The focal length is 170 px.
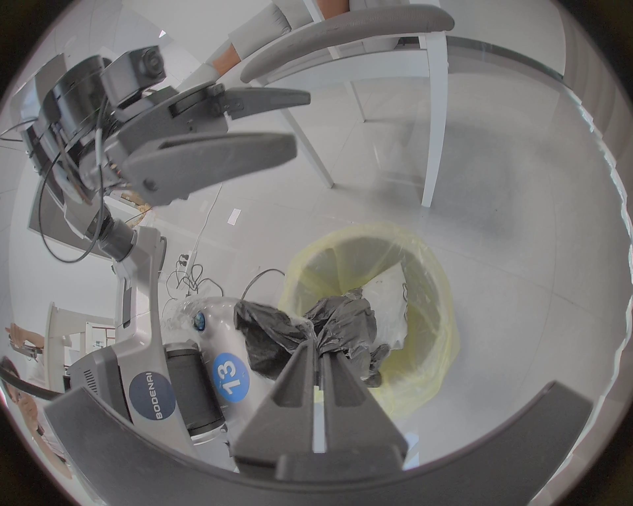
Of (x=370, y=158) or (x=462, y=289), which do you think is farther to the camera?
(x=370, y=158)

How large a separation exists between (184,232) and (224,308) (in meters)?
1.161

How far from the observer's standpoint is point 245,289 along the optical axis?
649 mm

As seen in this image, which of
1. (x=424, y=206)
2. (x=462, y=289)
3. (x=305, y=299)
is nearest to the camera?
(x=305, y=299)

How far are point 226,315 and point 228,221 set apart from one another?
65.7 centimetres

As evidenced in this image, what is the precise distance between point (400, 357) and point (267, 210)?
69.8 cm

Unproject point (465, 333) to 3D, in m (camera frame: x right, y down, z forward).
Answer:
(0.355, 0.190, 0.304)

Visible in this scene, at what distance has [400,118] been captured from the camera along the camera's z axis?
0.547m

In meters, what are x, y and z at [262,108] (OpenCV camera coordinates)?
(-0.048, -0.129, 0.120)

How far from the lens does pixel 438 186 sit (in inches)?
16.68

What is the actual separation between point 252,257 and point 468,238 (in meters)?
0.735

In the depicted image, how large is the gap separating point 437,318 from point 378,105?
90.2cm

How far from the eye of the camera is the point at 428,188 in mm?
358

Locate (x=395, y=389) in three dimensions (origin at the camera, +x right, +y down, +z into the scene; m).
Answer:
(0.095, 0.163, 0.161)

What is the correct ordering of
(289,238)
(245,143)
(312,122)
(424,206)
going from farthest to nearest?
(312,122) > (289,238) > (424,206) > (245,143)

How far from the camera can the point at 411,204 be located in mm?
450

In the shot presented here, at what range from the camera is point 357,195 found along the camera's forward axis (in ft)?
1.762

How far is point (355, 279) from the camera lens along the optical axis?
26.3 centimetres

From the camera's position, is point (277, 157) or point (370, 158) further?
point (370, 158)

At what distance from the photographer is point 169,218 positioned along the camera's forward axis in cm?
144.5

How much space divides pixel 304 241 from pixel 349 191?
0.228 metres

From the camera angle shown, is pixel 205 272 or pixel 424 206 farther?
pixel 205 272

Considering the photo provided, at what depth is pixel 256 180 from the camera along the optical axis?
0.831 m
